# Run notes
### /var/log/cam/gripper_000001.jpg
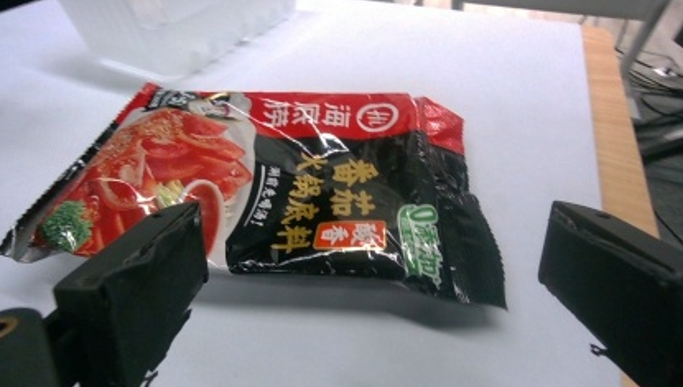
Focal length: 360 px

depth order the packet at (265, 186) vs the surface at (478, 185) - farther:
the surface at (478, 185)
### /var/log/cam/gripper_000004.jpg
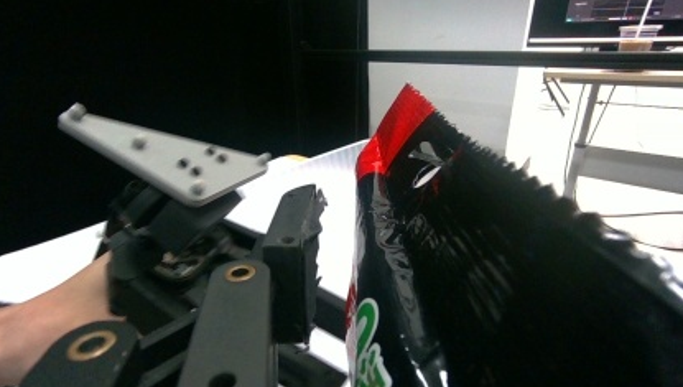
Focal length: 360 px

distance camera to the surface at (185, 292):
18.0 cm
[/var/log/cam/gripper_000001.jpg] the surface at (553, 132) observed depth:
26.7 cm
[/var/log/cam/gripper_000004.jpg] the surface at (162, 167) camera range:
17.0 cm
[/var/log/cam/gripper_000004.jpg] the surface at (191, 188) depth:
17.0 cm
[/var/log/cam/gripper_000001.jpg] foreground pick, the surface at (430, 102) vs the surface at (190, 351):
the surface at (190, 351)
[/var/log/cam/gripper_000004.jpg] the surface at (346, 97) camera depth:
173.3 cm
